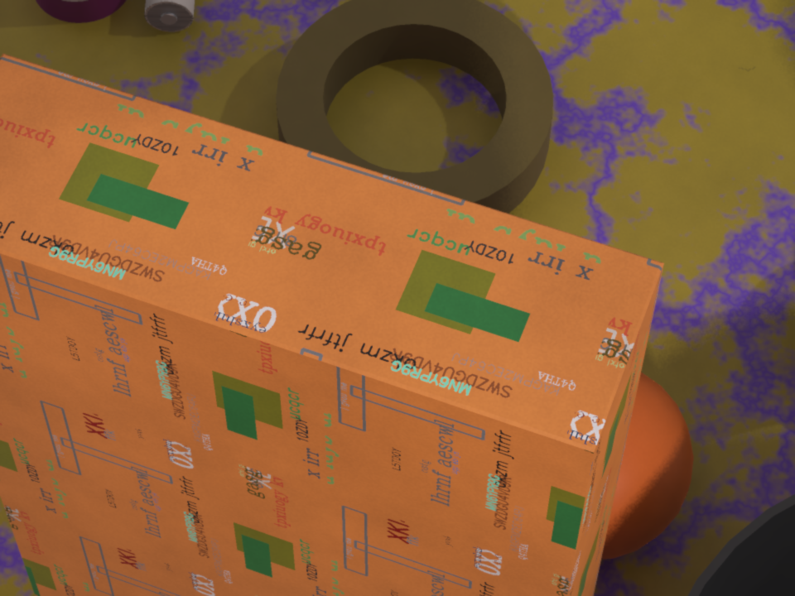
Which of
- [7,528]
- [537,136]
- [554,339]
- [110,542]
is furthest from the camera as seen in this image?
[537,136]

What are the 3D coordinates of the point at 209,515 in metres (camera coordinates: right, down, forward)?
(-0.057, 0.066, 0.652)

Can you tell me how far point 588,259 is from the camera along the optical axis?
556mm

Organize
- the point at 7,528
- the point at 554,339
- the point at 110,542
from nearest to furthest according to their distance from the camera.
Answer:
1. the point at 554,339
2. the point at 110,542
3. the point at 7,528

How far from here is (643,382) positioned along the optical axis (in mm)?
782

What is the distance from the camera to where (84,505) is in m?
0.683

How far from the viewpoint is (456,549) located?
606 millimetres

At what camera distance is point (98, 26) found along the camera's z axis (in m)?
0.940

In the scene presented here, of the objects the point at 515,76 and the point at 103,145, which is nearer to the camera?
the point at 103,145

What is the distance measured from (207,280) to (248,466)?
0.260 feet

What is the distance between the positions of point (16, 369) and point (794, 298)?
372 millimetres

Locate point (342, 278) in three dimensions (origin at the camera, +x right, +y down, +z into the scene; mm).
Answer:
(-14, -5, 553)

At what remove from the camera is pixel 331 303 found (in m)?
0.549

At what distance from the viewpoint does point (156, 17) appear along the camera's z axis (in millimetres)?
930

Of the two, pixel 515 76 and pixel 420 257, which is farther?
pixel 515 76

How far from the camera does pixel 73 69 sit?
92.8cm

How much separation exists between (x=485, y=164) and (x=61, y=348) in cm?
31.8

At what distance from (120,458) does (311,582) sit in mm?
74

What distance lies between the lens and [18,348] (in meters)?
0.602

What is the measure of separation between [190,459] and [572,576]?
0.115 m

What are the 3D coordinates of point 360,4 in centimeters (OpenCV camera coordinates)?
(-1.6, -12.5, 91.7)

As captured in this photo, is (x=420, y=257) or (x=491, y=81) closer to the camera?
(x=420, y=257)

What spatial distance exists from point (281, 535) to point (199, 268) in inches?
4.75
